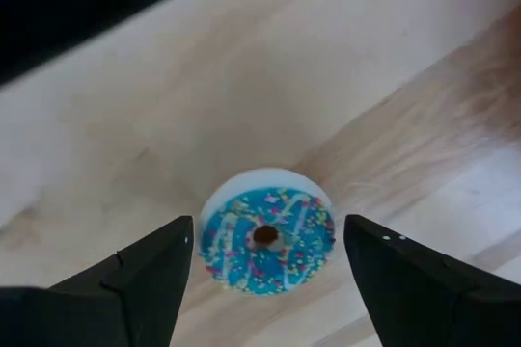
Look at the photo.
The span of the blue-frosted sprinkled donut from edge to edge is 4.6 cm.
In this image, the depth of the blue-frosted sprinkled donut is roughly 11.2 cm.
